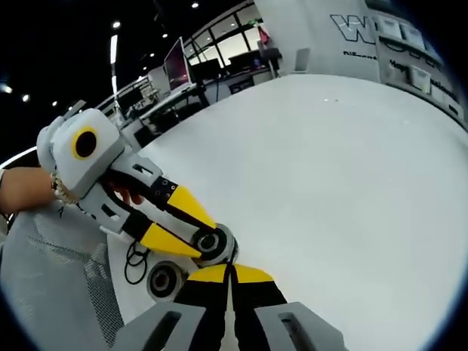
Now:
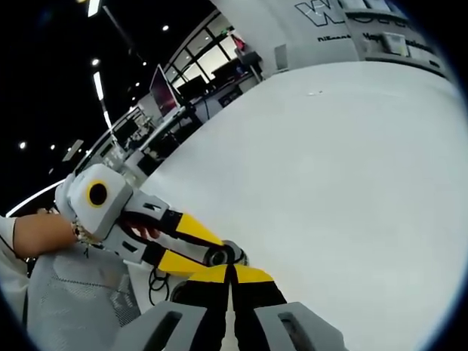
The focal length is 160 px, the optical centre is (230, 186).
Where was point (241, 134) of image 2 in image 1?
[250, 122]
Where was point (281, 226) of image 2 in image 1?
[280, 220]
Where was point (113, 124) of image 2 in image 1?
[119, 90]
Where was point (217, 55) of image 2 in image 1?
[238, 43]
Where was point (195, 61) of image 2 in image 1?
[215, 44]
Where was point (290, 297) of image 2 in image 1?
hidden
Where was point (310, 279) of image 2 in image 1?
[304, 281]
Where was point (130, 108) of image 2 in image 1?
[139, 77]
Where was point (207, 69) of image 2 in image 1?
[225, 54]
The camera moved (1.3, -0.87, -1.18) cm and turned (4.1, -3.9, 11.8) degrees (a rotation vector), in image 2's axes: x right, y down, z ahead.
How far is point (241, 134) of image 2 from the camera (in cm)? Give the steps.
Match in image 1: (250, 122)
Lens distortion: too large to triangulate
Depth ≈ 36.0 cm
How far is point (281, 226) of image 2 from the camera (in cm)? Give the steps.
Match in image 1: (280, 220)
Lens distortion: small
Corrected for the turn = (280, 220) rotated by (-4.1, 3.9, -11.8) degrees = (300, 220)
Disparity in x = 300 - 281 = 19 px
Pixels from centre = 300 - 230 = 70 px
Depth = (focal length * move right - pixels from centre * move ahead) / disparity = (160 * 1.3 - 70 * (-1.18)) / 19 = (208 - (-82.6)) / 19 = 290.6 / 19 = 15.3 cm
